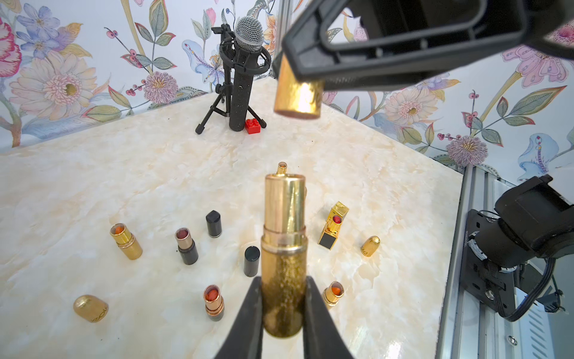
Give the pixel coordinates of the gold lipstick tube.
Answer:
[284,211]

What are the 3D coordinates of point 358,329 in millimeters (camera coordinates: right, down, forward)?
(97, 189, 262)

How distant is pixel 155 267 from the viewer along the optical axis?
0.274m

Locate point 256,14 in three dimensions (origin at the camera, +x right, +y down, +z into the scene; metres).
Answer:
(-0.091, -0.497, 0.666)

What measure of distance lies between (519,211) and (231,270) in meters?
0.424

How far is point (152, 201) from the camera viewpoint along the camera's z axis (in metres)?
0.343

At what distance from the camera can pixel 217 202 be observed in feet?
1.185

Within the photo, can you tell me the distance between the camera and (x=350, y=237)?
0.355m

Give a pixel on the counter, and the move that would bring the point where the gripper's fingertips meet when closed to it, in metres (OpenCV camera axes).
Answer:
(123,173), offset (-0.298, -0.052, 0.278)

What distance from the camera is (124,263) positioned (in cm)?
27.1

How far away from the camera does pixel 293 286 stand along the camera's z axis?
0.267ft

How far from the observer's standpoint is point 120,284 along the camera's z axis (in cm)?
25.4

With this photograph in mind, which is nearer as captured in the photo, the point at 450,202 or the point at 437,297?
the point at 437,297

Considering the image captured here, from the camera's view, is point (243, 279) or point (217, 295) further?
point (243, 279)

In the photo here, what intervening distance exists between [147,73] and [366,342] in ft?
2.227

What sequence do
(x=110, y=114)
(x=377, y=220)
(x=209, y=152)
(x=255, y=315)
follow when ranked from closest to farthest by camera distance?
(x=255, y=315) → (x=377, y=220) → (x=209, y=152) → (x=110, y=114)

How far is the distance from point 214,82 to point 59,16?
354mm

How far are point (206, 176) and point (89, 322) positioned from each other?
0.240 meters

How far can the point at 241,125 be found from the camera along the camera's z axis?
0.508 meters
